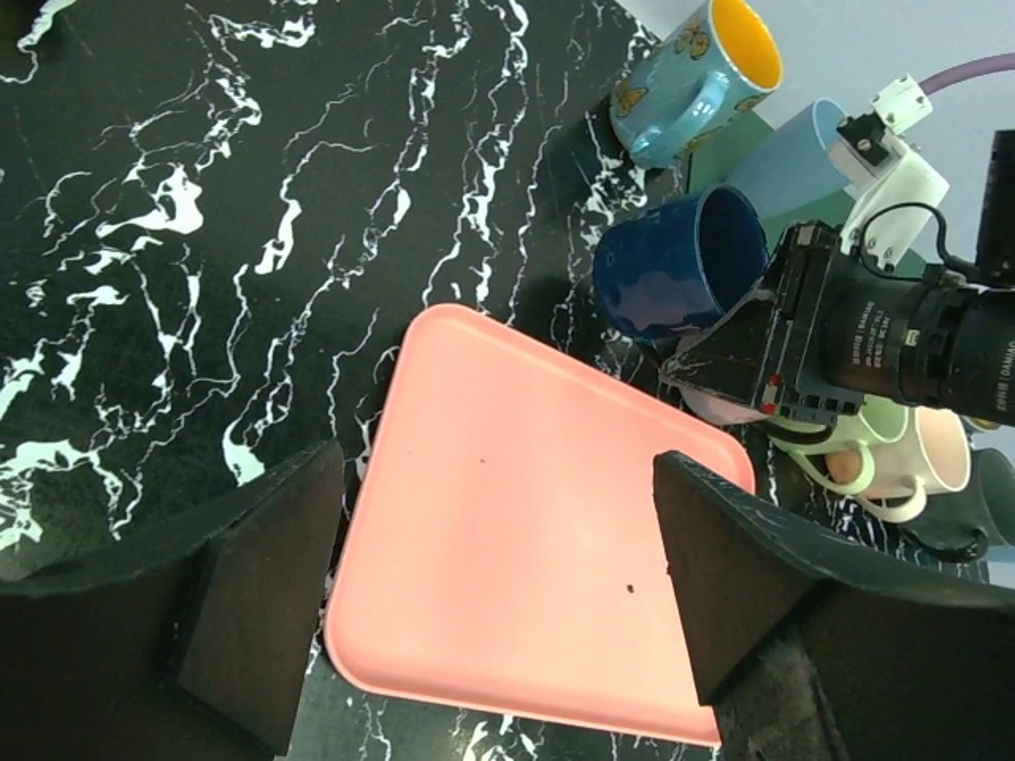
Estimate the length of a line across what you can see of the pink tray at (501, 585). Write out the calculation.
True size ≈ 21.9 cm
Edge pixels: (516, 713), (572, 359)
Size in the image = √((572 - 516)² + (713 - 359)²) = 358 px
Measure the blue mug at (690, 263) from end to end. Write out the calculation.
True size ≈ 11.6 cm
Edge pixels: (598, 304), (764, 231)
Size in the image = √((764 - 598)² + (304 - 231)²) = 181 px
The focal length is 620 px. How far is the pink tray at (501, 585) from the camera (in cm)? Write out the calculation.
Depth = focal length · true size / size in the image = 620 · 21.9 / 358 = 37.9 cm
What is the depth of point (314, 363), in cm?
33.8
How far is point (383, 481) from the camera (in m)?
0.338
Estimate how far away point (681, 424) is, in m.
0.471
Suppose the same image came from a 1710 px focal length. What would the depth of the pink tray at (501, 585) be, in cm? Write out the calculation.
Depth = focal length · true size / size in the image = 1710 · 21.9 / 358 = 104.6 cm
